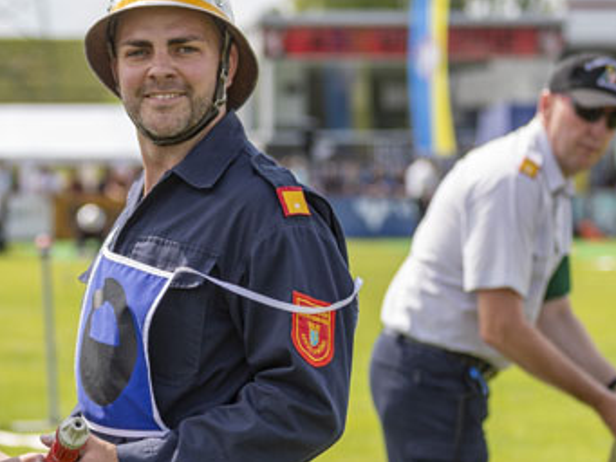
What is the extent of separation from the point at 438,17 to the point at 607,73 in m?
24.3

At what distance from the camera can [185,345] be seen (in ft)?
11.2

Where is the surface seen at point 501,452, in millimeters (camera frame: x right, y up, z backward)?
(1687, -1938, -12579)

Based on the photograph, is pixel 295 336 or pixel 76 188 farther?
pixel 76 188

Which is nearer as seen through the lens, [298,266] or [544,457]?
[298,266]

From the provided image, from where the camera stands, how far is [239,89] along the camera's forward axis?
381 cm

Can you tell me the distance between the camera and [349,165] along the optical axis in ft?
152

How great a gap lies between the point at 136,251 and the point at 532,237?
236 cm

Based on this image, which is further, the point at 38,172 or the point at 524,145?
the point at 38,172

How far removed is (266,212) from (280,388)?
43 cm

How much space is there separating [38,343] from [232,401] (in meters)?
15.5

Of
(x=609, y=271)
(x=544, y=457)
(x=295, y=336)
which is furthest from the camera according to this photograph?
(x=609, y=271)

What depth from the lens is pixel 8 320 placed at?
20.9 meters

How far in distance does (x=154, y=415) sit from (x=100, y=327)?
0.27 m

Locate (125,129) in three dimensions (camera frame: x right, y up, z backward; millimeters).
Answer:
(-6059, 3394, -47359)

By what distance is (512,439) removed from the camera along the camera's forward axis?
13169mm

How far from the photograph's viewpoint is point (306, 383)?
3.34m

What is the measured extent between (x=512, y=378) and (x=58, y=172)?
3126cm

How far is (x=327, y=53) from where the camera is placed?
54.1m

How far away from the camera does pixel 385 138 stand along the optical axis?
53.8m

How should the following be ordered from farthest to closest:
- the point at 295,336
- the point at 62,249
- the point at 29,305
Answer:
the point at 62,249
the point at 29,305
the point at 295,336

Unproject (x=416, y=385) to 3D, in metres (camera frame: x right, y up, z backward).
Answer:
(0.41, -0.59, -5.48)

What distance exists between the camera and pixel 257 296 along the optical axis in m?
3.34
